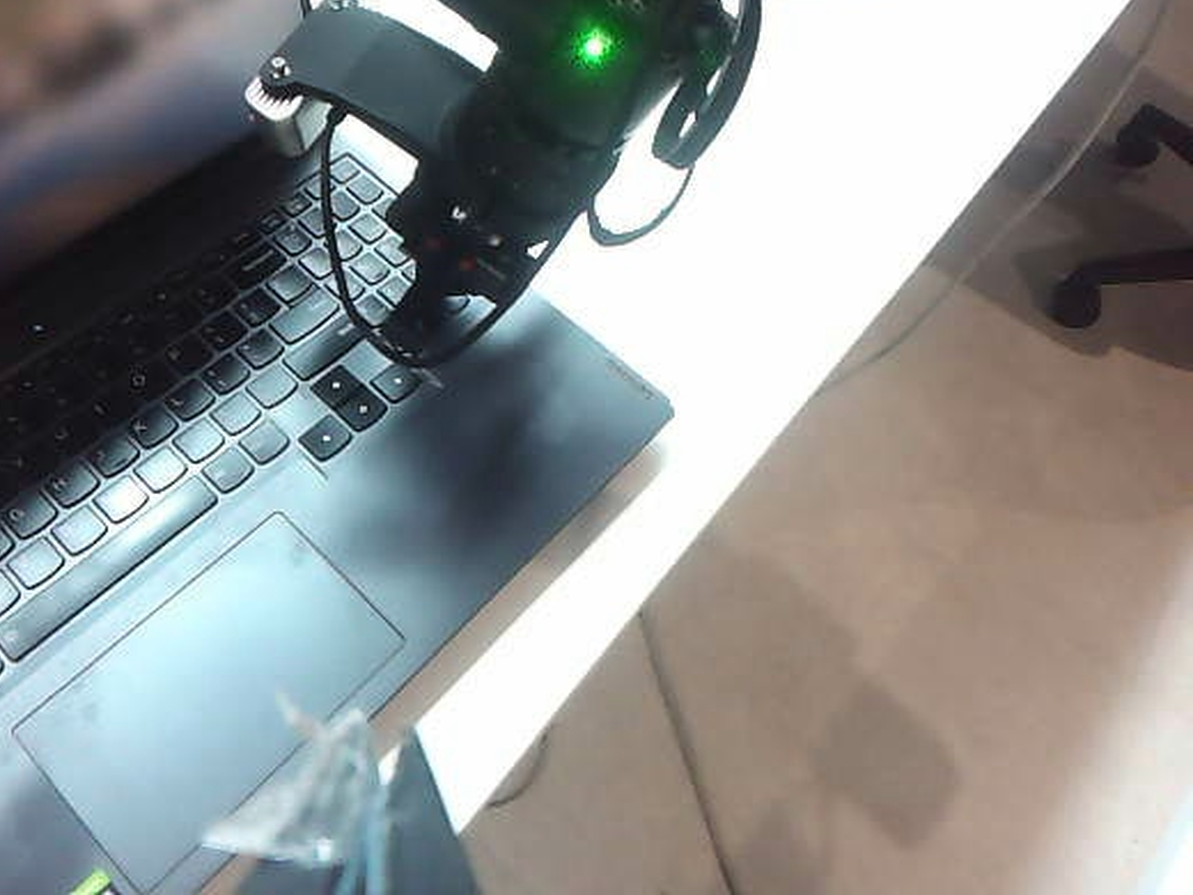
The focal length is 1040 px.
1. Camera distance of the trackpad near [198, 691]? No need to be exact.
0.38 meters.
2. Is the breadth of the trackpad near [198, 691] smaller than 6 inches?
Yes.
